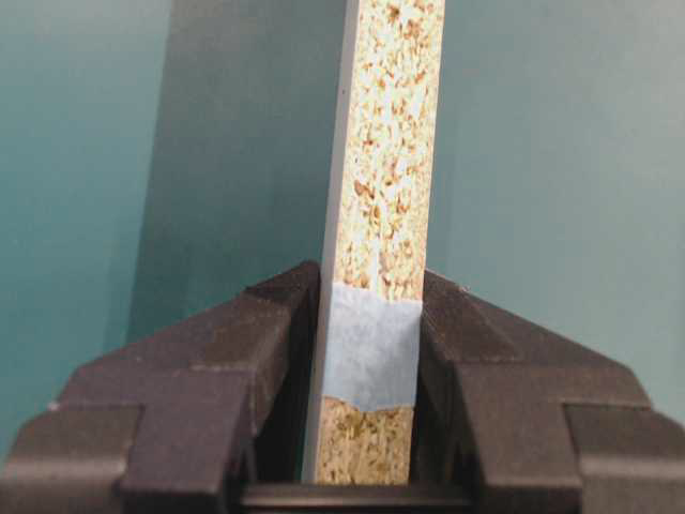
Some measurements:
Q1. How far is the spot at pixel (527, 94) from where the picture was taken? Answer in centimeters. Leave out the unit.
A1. 12.8

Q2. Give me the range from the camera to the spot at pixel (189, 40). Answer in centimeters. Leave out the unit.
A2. 12.0

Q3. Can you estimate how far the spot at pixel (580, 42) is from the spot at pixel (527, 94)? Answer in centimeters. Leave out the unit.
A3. 1.5

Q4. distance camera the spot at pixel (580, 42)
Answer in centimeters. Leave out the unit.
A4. 13.1

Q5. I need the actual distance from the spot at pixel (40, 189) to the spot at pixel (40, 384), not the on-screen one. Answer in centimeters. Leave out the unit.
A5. 3.3

